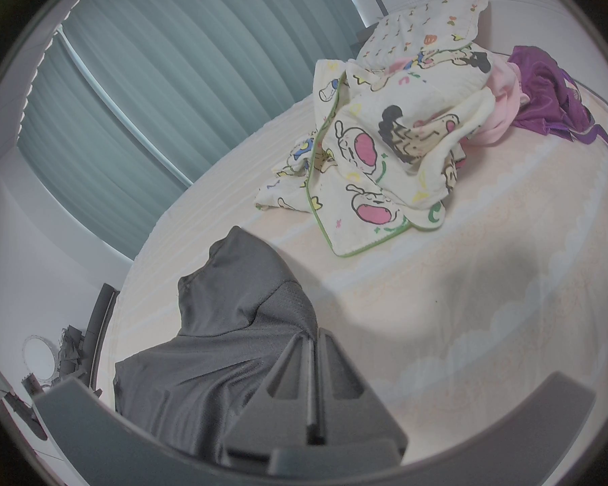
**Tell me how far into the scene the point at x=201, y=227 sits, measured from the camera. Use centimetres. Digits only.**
36.5

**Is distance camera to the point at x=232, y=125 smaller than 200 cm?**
Yes.

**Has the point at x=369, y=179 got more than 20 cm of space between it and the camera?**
No.

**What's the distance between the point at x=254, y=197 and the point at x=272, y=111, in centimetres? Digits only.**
116.4

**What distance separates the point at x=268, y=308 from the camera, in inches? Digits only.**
5.2

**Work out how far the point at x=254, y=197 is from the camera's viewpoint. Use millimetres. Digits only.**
293

